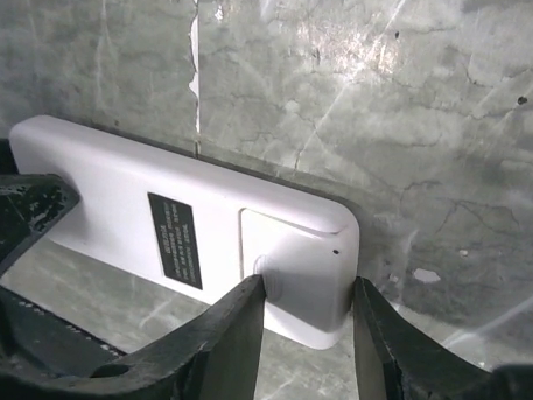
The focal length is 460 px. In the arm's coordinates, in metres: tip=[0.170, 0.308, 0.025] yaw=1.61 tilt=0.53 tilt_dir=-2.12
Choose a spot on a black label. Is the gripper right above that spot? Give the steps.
Black label: at (173, 215)
Going straight down, the gripper lands at: (306, 286)
Gap right in the picture ≈ -0.043 m
Gap up in the picture ≈ 0.020 m
Picture right, in the arm's axes = (cos(yaw), sin(yaw)) = (cos(1.61), sin(1.61)) = (-0.039, 0.999)
Picture up, in the arm's axes = (-sin(yaw), cos(yaw)) = (-0.999, -0.039)
Move = gap right × picture right + gap up × picture up = -0.043 × (-0.039, 0.999) + 0.020 × (-0.999, -0.039) = (-0.018, -0.044) m
Target = tip + move = (0.170, 0.308) + (-0.018, -0.044) = (0.152, 0.264) m
Distance to move = √((-0.018)² + (-0.044)²) = 0.048 m
Lined up (within 0.02 m)? 0.048 ≥ 0.02, so no
